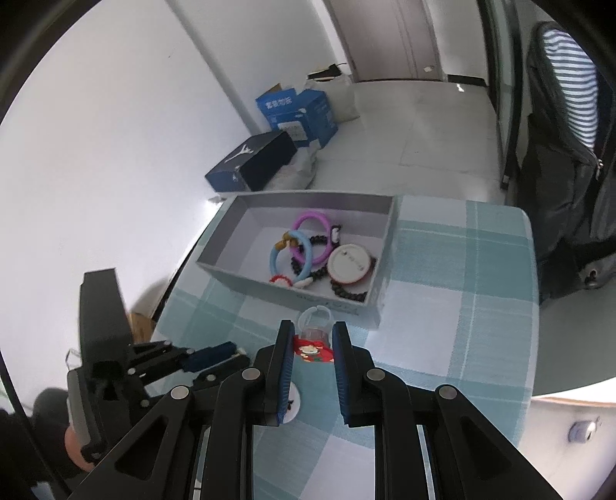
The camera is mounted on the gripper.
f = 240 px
How wide is the round badge @ (349, 261), so I know how far to open the claw?
Options: 3.4 inches | 6.9 inches | 0.8 inches | 1.6 inches
1.6 inches
So how far away from us is the round badge @ (349, 261) in this picture?
Options: 8.6 inches | 0.8 inches | 1.8 inches | 4.0 inches
8.6 inches
